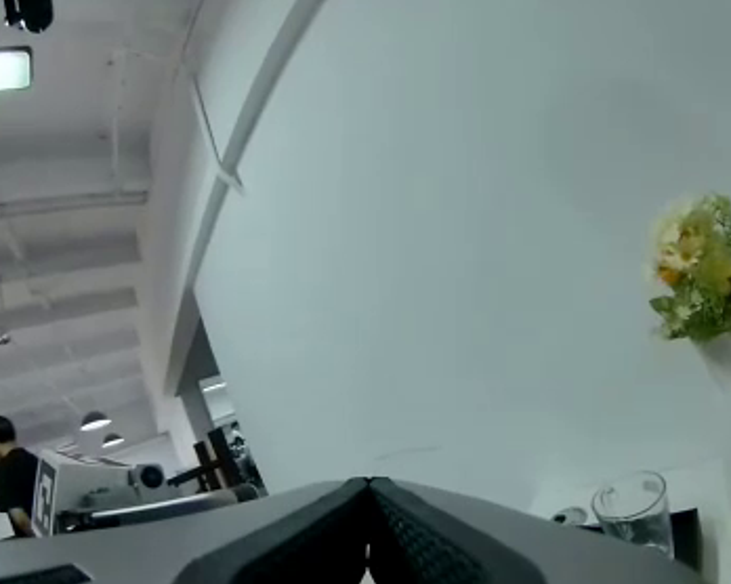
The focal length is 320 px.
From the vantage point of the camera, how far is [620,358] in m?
0.402

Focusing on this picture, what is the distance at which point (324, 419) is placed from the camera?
1017mm

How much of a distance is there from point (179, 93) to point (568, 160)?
2.077 m

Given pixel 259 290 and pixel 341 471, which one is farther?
pixel 259 290

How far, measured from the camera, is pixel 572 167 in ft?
1.404

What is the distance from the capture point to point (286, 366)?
115.3cm

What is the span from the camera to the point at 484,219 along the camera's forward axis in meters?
0.549

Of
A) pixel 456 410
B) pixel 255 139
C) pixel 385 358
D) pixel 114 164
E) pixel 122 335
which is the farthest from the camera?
pixel 122 335

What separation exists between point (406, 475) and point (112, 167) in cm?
299.9

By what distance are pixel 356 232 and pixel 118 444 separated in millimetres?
7176

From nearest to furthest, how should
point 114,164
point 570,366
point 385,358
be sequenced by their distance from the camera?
point 570,366, point 385,358, point 114,164

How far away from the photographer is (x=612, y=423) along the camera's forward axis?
41.1cm

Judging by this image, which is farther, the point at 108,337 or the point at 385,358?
the point at 108,337

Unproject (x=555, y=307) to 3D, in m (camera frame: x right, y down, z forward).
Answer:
(0.312, 0.023, 0.474)

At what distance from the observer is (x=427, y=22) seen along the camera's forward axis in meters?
0.559

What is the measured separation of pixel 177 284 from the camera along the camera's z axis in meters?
2.054

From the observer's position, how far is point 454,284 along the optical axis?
60.9 cm

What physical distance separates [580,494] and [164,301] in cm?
301.3

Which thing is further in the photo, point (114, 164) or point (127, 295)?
point (127, 295)

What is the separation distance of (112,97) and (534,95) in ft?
8.426

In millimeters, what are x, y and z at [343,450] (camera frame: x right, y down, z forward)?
(-74, 520, 966)

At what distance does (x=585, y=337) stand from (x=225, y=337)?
5.268 feet

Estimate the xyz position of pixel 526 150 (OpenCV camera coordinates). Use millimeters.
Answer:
(266, -240, 477)
